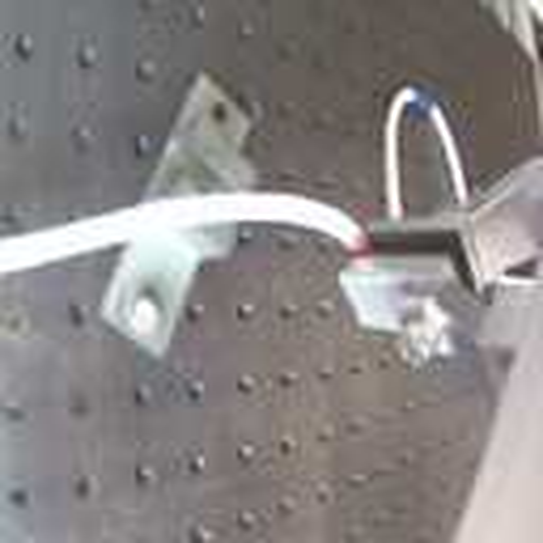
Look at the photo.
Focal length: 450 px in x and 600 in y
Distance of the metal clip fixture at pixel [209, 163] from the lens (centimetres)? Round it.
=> 16 centimetres.
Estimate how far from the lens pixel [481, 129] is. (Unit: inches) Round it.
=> 14 inches.
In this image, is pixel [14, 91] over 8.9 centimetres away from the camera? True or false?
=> True.
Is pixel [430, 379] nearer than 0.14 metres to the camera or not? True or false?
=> False.
